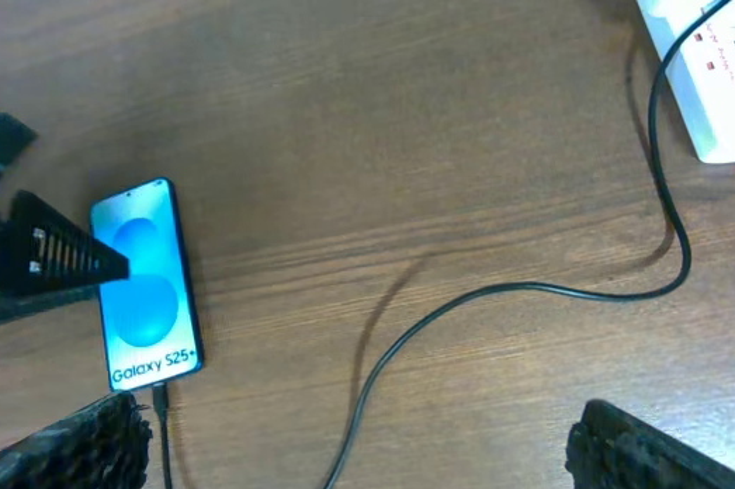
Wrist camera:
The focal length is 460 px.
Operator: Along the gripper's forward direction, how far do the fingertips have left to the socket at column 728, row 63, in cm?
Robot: 24.9cm.
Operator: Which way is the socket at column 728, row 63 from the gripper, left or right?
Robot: Right.
